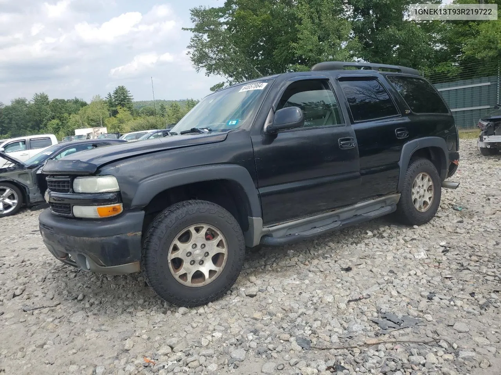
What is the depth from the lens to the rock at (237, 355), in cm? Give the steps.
Edges: (230, 355), (245, 355)
Physical span across the view: about 10.4 cm
Span in pixels = 245 - 230 = 15 px
Focal length: about 380 px
Distance = focal length * physical span / span in pixels = 380 * 10.4 / 15 = 263.5 cm
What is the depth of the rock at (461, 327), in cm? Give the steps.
Edges: (452, 327), (469, 327)
Physical span across the view: about 11.0 cm
Span in pixels = 469 - 452 = 17 px
Distance = focal length * physical span / span in pixels = 380 * 11.0 / 17 = 245.9 cm
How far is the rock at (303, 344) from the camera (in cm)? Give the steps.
Edges: (295, 341), (311, 344)
Physical span across the view: about 10.6 cm
Span in pixels = sqrt((311 - 295)^2 + (344 - 341)^2) = 16 px
Distance = focal length * physical span / span in pixels = 380 * 10.6 / 16 = 251.8 cm
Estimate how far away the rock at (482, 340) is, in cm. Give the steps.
Edges: (473, 340), (489, 342)
Physical span across the view: about 10.2 cm
Span in pixels = sqrt((489 - 473)^2 + (342 - 340)^2) = 16 px
Distance = focal length * physical span / span in pixels = 380 * 10.2 / 16 = 242.2 cm
